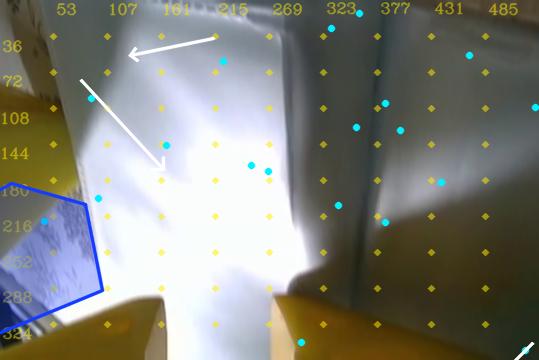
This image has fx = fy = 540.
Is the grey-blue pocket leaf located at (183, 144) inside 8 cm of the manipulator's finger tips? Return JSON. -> {"value": true}
